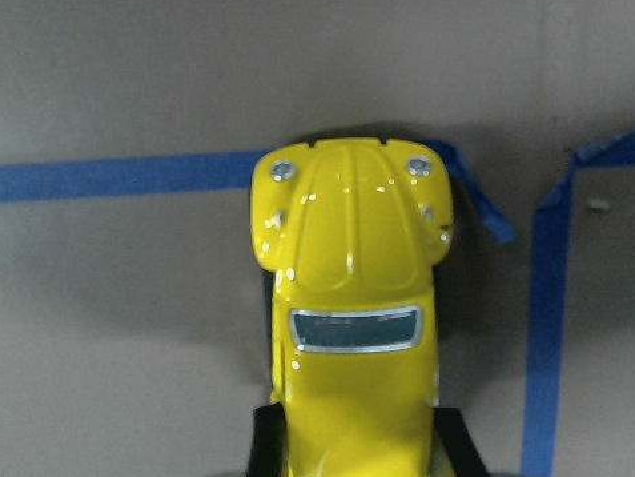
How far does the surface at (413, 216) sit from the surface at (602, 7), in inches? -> 2.7
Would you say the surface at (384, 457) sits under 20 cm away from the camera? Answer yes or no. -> Yes
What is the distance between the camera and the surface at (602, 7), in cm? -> 14.7
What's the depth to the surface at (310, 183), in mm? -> 142
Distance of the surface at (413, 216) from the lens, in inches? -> 5.6
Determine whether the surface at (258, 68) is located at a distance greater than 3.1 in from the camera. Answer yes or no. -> Yes
